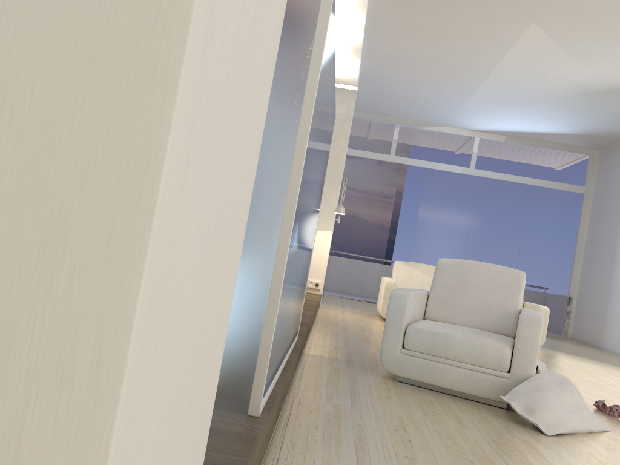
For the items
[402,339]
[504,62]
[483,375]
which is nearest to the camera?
[483,375]

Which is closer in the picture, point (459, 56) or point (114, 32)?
point (114, 32)

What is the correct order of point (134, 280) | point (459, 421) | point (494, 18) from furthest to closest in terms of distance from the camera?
point (494, 18)
point (459, 421)
point (134, 280)

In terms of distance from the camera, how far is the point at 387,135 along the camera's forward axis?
11.5 meters

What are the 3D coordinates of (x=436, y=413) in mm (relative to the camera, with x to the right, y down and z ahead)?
(651, 931, 2757)

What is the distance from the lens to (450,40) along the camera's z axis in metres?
6.60

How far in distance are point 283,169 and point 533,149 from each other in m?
10.0

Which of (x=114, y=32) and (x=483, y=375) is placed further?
(x=483, y=375)

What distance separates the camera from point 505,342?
323 centimetres

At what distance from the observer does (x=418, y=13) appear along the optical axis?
6044 mm

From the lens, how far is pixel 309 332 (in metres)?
4.57

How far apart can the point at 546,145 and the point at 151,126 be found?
10974 mm

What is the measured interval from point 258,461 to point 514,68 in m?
6.81

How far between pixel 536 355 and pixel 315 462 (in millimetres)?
1802

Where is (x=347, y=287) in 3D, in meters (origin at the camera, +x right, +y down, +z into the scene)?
(0.80, 1.16, 11.37)

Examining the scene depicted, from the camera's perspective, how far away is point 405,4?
19.3ft

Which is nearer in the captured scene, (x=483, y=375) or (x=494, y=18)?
(x=483, y=375)

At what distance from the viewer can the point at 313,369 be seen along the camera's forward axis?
3.33m

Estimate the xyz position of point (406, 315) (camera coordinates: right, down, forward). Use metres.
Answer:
(0.61, 0.53, 3.40)

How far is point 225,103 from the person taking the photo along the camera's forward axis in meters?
0.50

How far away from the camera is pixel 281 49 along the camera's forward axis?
173 centimetres

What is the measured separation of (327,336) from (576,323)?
275 inches

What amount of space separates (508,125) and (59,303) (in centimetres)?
1012
